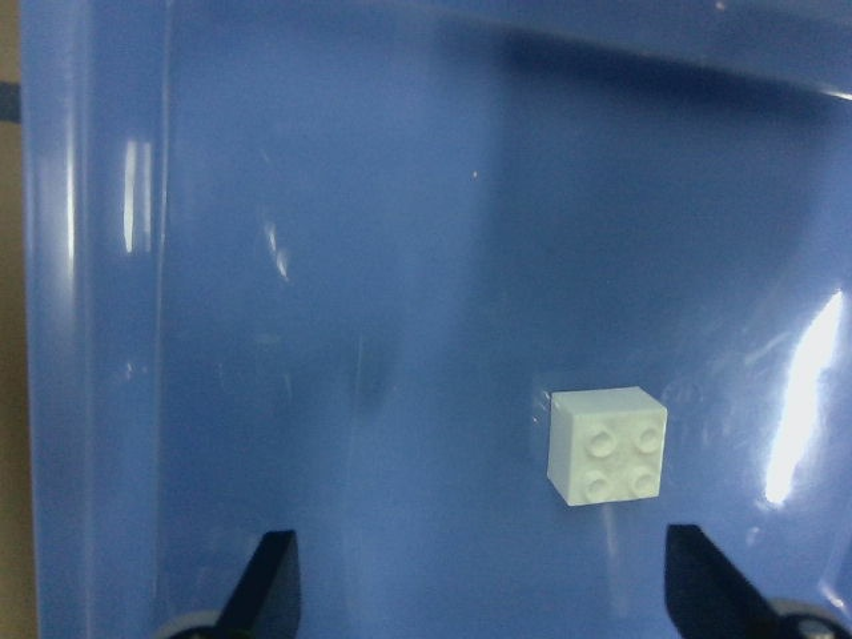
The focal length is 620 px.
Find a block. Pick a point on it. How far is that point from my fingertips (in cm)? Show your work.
Where the fingertips would meet: pixel (477, 542), depth ≈ 16.0 cm
Block: pixel (607, 433), depth ≈ 19.0 cm
Forward = object depth - fingertip depth = 19.0 - 16.0 = 3.0 cm
Right of the fingertips ≈ 4.2 cm
Down from the fingertips ≈ -2.3 cm
Straight-line distance = √(forward² + right² + down²) = √(3.0² + 4.2² + (-2.3)²) = 5.7 cm
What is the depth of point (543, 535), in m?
0.22
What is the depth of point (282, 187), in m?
0.17
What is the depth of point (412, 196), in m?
0.18
